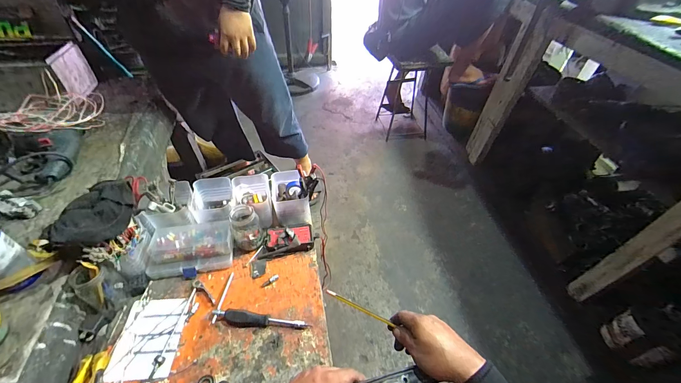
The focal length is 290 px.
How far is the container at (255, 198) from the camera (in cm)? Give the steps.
Edges: (264, 173), (264, 228)
Actual size across the line of sight ~ 13.6 cm
Size in the image = 228 - 173 = 55 px
Depth = focal length * actual size / size in the image = 290 * 13.6 / 55 = 71.7 cm
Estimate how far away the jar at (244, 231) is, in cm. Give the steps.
Edges: (239, 204), (253, 250)
Actual size across the line of sight ~ 10.8 cm
Size in the image = sqrt((253 - 239)**2 + (250 - 204)**2) = 48 px
Depth = focal length * actual size / size in the image = 290 * 10.8 / 48 = 65.2 cm
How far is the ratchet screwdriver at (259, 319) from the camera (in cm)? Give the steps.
Edges: (215, 316), (306, 323)
Actual size across the line of sight ~ 17.6 cm
Size in the image = sqrt((306 - 215)**2 + (323 - 316)**2) = 91 px
Depth = focal length * actual size / size in the image = 290 * 17.6 / 91 = 56.1 cm
